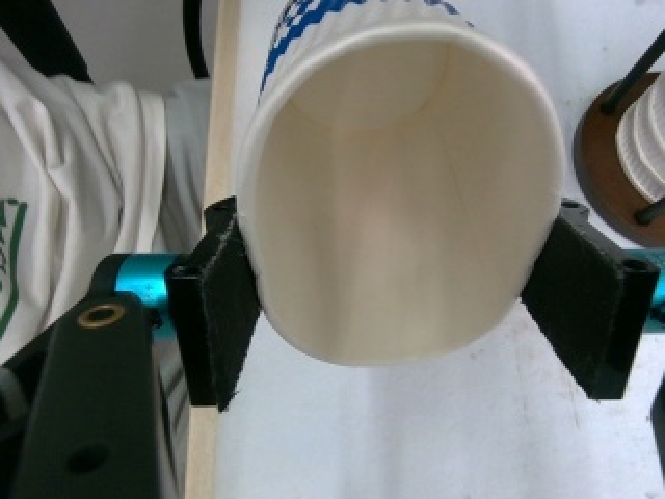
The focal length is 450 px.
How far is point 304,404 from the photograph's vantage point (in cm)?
20.9

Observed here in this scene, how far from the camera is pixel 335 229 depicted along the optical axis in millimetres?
120

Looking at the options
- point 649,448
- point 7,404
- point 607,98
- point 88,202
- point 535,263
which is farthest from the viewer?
point 88,202

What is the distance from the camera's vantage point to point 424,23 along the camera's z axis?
0.219 ft

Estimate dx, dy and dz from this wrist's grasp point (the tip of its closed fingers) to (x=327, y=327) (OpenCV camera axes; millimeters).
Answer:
(-16, 11, -10)

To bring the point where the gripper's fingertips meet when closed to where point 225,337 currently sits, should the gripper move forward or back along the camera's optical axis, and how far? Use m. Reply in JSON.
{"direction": "back", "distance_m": 0.032}

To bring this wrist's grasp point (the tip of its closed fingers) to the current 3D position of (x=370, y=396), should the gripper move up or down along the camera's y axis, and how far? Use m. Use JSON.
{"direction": "down", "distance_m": 0.062}

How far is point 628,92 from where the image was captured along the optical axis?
0.730ft

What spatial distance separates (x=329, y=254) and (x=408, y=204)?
0.029m

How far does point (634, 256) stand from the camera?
71 millimetres

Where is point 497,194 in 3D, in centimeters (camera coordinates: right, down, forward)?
(3.7, -1.2, 9.8)

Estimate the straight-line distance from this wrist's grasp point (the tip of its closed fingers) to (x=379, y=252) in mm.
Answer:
9

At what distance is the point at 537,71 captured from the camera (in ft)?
0.853

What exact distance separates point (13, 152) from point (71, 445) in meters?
0.282

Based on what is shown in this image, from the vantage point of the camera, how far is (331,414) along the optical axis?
0.207m

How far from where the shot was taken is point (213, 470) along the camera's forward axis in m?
0.203

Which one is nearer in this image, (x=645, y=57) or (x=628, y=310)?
(x=628, y=310)

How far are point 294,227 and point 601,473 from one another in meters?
0.186

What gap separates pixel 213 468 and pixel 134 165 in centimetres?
21.5

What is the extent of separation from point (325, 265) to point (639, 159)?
19.0cm

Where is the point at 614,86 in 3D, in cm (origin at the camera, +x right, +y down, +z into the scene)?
(15.9, -9.2, 24.6)

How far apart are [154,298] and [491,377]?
0.579 feet

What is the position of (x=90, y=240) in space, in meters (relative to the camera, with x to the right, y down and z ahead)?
(-0.145, -0.006, 0.278)

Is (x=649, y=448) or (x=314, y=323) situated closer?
(x=314, y=323)

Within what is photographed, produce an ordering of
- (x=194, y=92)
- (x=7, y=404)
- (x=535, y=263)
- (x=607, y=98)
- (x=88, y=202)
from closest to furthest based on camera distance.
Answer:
(x=7, y=404)
(x=535, y=263)
(x=607, y=98)
(x=88, y=202)
(x=194, y=92)

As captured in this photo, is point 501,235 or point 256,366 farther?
point 256,366

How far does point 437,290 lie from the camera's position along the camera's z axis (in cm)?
10.9
